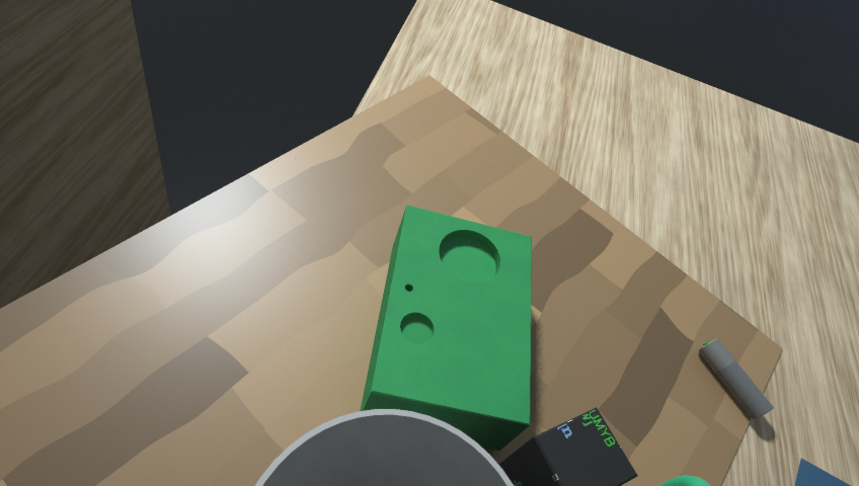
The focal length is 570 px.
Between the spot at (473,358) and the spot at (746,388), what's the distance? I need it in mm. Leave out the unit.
187
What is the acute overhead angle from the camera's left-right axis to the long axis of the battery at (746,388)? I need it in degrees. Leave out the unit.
60
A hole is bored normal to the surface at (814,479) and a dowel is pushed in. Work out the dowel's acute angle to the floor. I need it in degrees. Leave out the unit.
0
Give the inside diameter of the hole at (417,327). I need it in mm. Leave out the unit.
17
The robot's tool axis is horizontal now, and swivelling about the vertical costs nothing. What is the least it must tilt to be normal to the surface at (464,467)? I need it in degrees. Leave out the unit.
5
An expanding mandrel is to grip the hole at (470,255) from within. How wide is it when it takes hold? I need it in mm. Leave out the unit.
36
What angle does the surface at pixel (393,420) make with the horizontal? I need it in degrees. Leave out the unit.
88
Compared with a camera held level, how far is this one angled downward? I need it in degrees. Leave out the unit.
52
